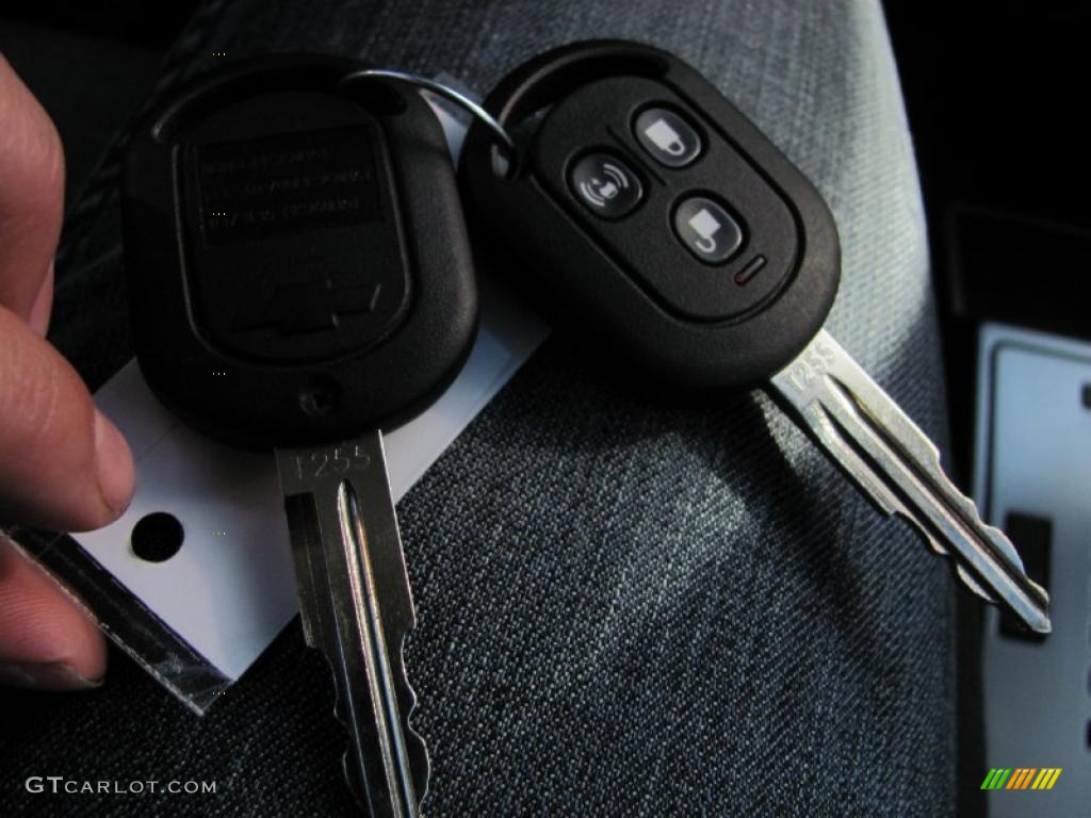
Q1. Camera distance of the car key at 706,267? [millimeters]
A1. 173 millimeters.

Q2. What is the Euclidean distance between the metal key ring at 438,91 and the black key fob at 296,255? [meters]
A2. 0.026 meters.

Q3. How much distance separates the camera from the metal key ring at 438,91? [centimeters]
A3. 17.5 centimeters.

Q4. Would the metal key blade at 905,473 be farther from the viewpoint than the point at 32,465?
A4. Yes.

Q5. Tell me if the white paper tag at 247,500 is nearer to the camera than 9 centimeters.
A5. No.

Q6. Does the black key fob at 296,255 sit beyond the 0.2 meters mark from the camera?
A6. No.

